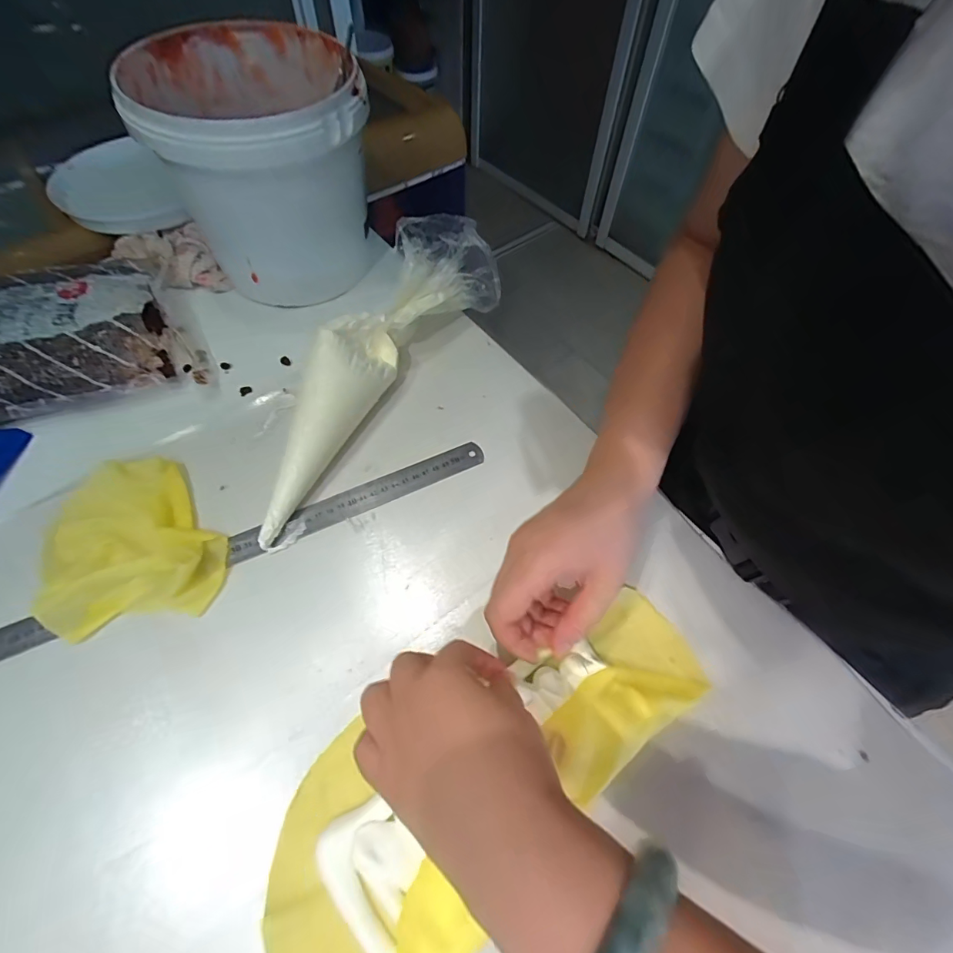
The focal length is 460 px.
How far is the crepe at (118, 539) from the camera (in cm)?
37.0
